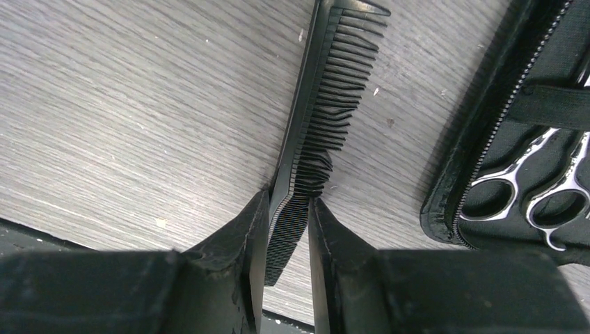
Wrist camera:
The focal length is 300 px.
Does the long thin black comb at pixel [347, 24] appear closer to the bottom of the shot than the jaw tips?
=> no
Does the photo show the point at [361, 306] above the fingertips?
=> no
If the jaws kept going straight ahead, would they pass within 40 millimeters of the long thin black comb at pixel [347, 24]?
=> no
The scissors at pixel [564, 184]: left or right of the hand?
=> right
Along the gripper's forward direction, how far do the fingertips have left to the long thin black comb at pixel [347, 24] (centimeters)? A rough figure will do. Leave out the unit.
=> 2
